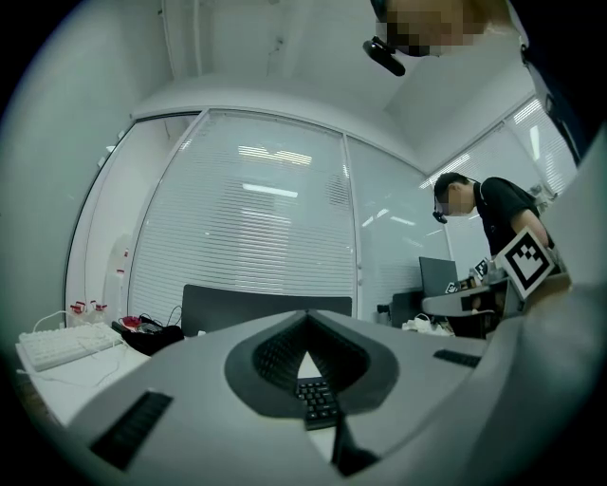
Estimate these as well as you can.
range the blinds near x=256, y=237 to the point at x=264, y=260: 12.3 cm.
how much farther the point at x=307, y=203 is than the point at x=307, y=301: 20.7 cm.
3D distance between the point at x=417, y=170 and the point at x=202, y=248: 218.1 cm.
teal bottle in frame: No.
